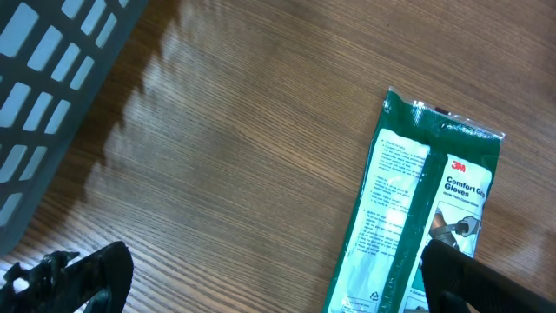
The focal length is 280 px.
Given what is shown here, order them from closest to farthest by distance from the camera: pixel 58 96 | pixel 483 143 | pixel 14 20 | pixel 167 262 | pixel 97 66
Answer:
pixel 14 20 → pixel 58 96 → pixel 97 66 → pixel 167 262 → pixel 483 143

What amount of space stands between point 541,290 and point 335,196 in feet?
0.78

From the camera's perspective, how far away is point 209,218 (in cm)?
25.7

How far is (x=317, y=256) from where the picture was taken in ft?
0.87

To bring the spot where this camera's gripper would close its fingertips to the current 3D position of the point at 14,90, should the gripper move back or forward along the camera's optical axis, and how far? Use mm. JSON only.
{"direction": "forward", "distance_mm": 56}

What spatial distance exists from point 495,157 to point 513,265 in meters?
0.11

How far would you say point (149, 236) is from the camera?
25.1 cm

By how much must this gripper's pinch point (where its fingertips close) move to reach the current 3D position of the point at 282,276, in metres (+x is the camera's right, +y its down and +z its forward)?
(0.005, 0.077, 0.166)

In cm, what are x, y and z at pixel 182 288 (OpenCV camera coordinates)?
(-8.6, 11.7, 25.1)

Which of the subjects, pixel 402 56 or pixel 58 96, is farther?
pixel 402 56

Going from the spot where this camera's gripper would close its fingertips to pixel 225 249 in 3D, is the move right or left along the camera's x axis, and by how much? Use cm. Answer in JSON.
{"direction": "left", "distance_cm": 4.8}

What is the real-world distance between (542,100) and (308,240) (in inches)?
11.66

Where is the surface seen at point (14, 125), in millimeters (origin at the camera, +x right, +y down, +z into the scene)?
(-154, -18, 162)

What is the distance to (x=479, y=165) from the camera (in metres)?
0.28

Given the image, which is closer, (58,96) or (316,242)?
(58,96)

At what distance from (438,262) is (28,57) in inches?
8.32

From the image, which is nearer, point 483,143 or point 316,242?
point 316,242

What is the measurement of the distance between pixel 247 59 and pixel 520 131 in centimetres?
29.8

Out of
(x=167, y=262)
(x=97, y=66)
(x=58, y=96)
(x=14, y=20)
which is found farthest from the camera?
(x=167, y=262)

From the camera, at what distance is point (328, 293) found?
0.843 ft

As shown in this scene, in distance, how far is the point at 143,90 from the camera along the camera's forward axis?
258 millimetres

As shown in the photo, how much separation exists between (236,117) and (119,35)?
11.9 cm

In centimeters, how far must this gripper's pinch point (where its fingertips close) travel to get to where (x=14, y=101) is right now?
16.9

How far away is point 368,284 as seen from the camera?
25.8 centimetres

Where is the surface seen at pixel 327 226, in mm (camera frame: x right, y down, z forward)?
(47, 66, 268)

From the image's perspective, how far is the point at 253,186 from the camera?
0.26 meters

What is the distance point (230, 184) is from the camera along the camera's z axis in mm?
261
